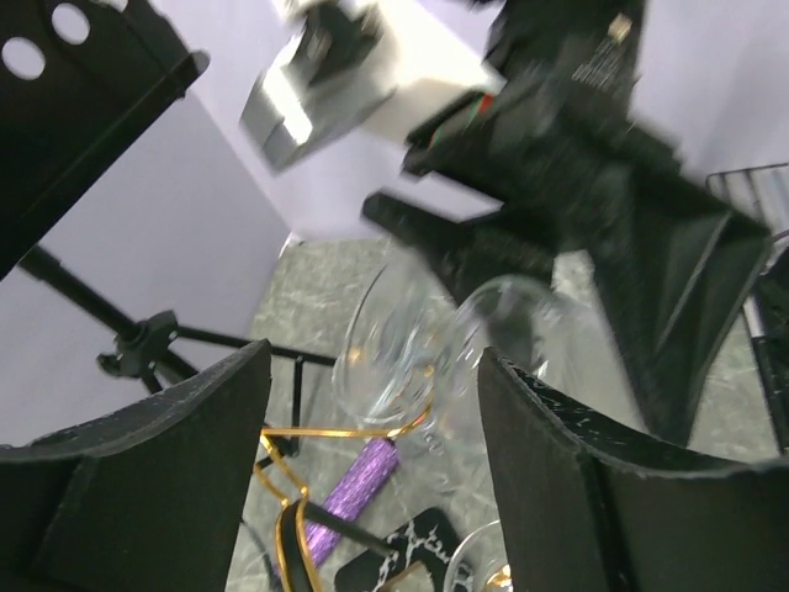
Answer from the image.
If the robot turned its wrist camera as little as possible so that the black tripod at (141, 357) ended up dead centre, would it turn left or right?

Left.

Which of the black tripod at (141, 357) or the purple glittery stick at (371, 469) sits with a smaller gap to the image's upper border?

The black tripod.

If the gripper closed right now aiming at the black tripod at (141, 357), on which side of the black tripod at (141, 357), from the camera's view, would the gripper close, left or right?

Right.

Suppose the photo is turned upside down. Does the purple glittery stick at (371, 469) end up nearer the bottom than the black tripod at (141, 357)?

No.

